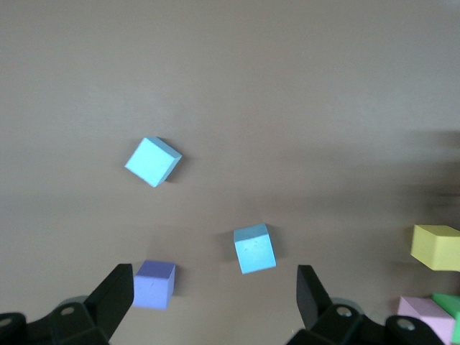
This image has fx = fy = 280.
Which way does the purple cube at (x=154, y=280) travel if it's shoved outward, away from the photo's middle, left or right?
left
Rotating the picture 90 degrees counterclockwise, which would sit farther left, the purple cube at (x=154, y=280) or the block at (x=154, y=159)?
the block
To back off from the block at (x=154, y=159), should the gripper head right or left in the camera's view?
right
